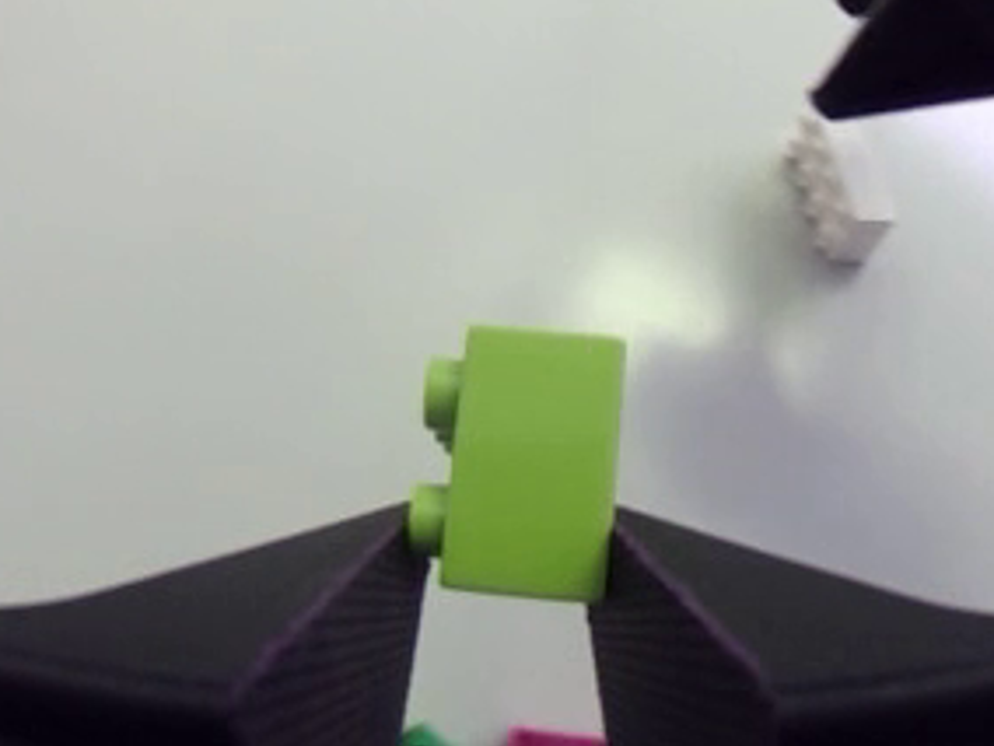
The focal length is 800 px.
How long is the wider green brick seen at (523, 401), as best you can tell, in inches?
1.4 in.
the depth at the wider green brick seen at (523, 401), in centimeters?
Close to 10.3 cm.
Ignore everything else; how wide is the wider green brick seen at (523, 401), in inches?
Maybe 0.8 in.
